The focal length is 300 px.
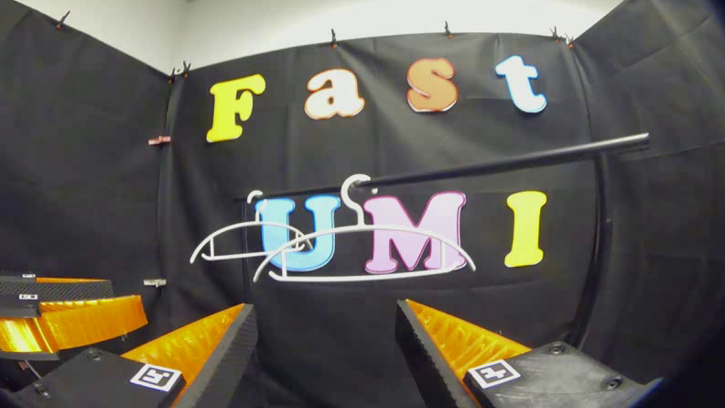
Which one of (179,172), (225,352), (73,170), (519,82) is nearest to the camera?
(225,352)

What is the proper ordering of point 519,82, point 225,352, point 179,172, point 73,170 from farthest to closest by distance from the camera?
point 179,172, point 519,82, point 73,170, point 225,352

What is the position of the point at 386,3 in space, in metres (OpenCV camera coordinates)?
(0.210, -1.428, 1.438)

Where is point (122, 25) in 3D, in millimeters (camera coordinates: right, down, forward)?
(-1536, -1286, 1030)

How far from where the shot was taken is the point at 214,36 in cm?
156.8

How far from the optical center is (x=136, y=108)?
0.89m

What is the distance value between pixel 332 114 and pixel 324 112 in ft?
0.11

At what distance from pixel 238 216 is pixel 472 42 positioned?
1250 mm

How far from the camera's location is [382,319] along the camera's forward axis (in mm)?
944

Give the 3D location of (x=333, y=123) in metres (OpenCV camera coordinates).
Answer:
(-0.102, -0.332, 1.020)

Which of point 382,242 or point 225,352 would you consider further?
point 382,242

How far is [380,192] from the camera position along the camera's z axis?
98.5 cm

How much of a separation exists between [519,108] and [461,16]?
3.170 ft

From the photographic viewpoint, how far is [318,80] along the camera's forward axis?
103.9 cm

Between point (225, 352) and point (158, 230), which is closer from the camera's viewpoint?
point (225, 352)

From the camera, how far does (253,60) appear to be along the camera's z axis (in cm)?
106.9

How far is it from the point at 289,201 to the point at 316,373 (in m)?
0.79

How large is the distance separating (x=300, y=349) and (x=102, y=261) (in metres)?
0.83

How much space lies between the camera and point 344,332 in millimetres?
957

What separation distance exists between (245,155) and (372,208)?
0.53 m

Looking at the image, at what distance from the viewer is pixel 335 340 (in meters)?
0.96

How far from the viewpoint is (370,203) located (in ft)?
3.24
